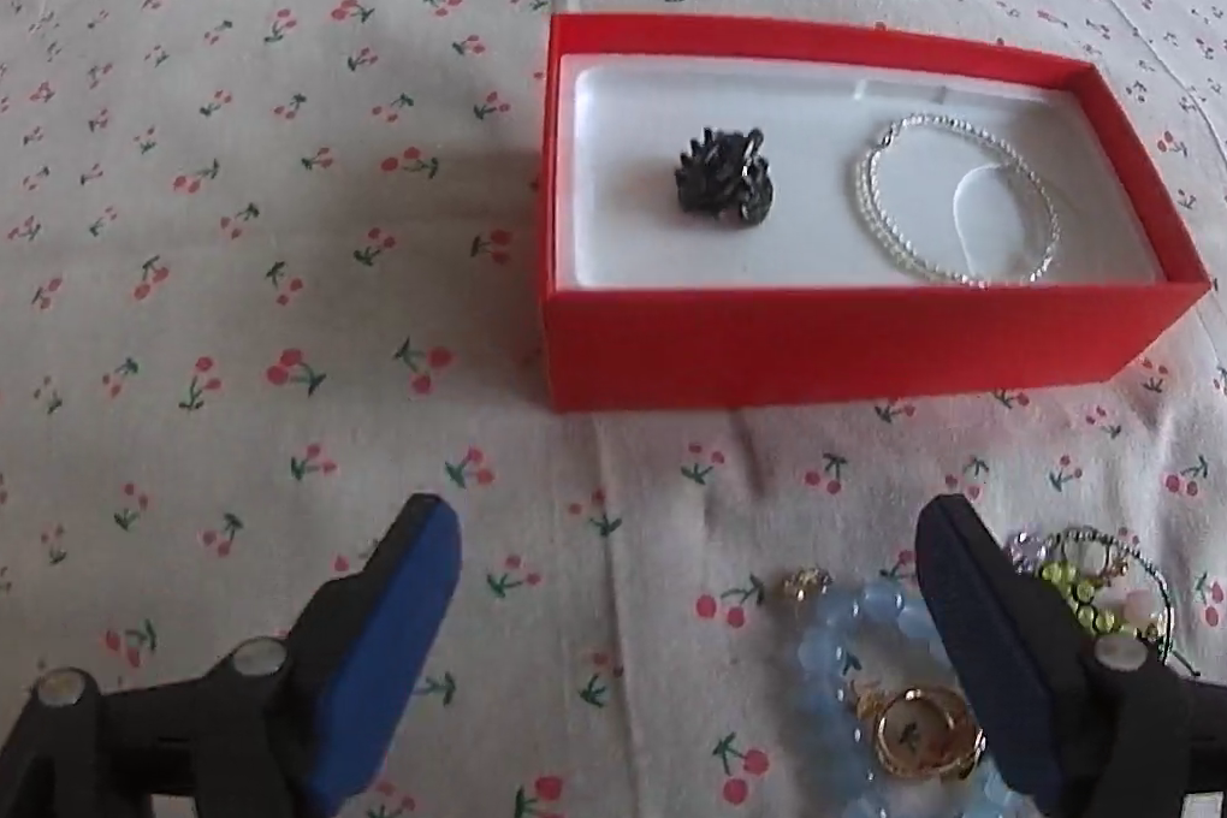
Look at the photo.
The black hair clip is the target; the vertical direction the open red box located at column 835, row 347 needs to travel in the image is up.
For horizontal centring in the image, the open red box located at column 835, row 347 has to move to the left.
